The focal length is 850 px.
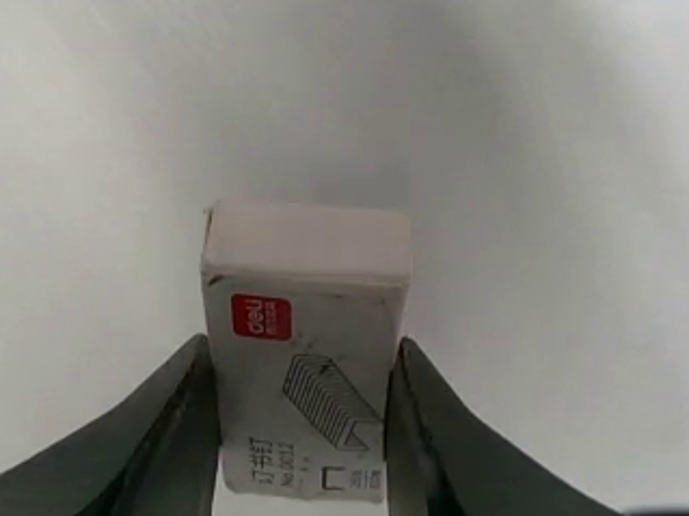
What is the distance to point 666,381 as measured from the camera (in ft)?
0.771

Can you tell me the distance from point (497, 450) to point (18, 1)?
18.0 centimetres

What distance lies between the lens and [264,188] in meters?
0.228

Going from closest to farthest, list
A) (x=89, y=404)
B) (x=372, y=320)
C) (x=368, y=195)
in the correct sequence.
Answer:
1. (x=372, y=320)
2. (x=368, y=195)
3. (x=89, y=404)

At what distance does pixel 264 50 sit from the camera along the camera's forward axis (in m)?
0.212

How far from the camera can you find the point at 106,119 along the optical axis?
226 mm

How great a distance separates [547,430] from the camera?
0.248m

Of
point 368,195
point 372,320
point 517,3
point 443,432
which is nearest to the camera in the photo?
point 443,432

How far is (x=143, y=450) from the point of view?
92mm

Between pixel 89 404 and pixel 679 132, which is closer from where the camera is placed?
pixel 679 132

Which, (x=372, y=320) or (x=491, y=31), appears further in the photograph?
(x=491, y=31)

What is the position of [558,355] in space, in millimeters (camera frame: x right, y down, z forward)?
(60, 27, 237)

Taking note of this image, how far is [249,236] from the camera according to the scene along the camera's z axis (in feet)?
0.401

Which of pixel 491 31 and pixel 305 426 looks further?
pixel 491 31

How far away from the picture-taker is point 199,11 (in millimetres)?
210

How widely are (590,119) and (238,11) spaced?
0.297 ft

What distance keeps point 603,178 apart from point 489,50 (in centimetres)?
4.4

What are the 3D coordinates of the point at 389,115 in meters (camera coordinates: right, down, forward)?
(0.011, -0.036, 0.214)

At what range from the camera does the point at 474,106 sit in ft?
0.689

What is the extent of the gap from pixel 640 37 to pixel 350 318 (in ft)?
0.381

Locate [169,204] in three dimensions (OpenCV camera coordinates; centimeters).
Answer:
(-4.8, -1.5, 23.4)

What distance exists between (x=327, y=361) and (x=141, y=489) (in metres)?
0.049
